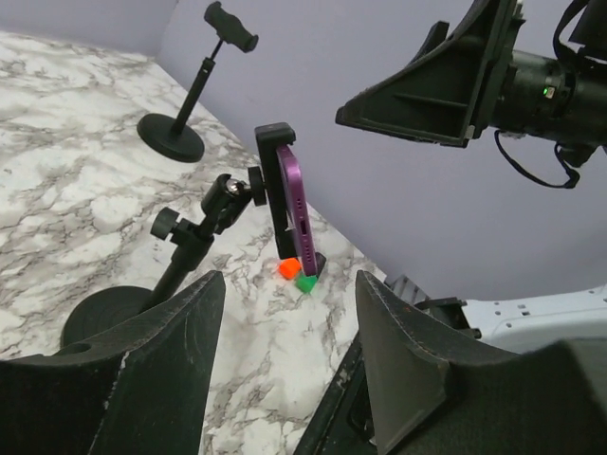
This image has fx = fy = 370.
from the fingertips, is the purple-cased phone near (x=289, y=166) under 9.9 centimeters away
(yes/no) yes
